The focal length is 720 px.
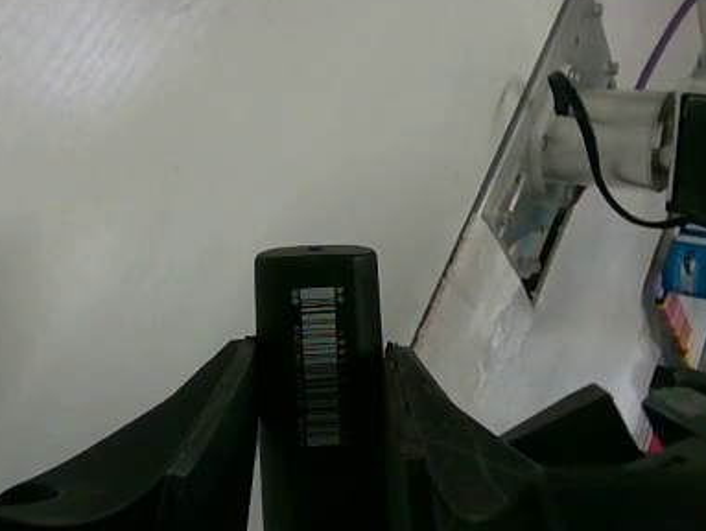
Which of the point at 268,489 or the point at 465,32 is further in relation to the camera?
the point at 465,32

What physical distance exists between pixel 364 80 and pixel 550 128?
19.0 centimetres

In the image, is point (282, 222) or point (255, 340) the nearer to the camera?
point (255, 340)

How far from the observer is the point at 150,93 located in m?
0.254

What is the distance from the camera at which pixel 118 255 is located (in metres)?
0.255

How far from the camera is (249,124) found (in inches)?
11.57

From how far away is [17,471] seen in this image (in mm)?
237

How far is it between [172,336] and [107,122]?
85 mm

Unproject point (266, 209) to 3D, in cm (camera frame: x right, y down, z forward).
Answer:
(-3.7, -2.4, 31.0)

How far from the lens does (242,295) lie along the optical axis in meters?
0.306

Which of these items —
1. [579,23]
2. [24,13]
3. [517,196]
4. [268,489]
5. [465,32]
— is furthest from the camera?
[579,23]

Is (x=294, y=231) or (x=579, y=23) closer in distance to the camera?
(x=294, y=231)

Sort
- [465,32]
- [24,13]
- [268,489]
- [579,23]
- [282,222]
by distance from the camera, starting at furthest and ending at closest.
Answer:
[579,23]
[465,32]
[282,222]
[24,13]
[268,489]

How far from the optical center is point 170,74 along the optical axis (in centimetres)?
26.0

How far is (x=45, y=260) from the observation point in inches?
9.18

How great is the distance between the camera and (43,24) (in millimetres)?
220

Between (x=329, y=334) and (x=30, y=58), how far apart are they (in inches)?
5.76

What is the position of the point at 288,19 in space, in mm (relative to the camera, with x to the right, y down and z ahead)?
(-27, -103, 301)

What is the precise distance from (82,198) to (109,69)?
0.144 feet

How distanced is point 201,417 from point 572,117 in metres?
0.427

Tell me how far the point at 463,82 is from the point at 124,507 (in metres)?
0.385

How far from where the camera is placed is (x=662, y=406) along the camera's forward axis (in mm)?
152

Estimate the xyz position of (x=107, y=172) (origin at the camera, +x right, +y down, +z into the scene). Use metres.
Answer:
(-0.084, -0.032, 0.246)
